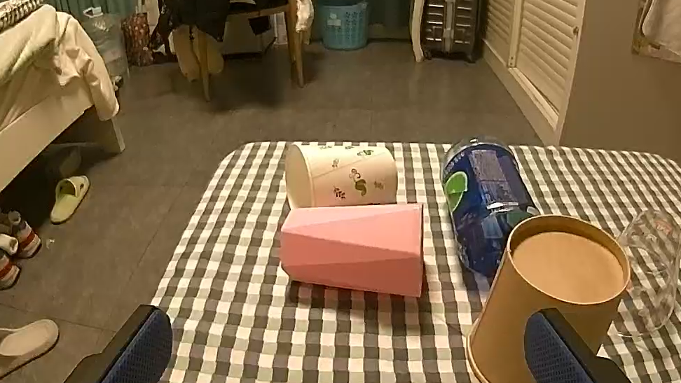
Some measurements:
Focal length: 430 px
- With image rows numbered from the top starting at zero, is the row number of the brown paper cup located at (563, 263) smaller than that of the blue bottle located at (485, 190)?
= no
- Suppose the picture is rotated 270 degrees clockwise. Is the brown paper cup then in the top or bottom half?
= top
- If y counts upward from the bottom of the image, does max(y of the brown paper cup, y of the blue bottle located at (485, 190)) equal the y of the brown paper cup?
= no
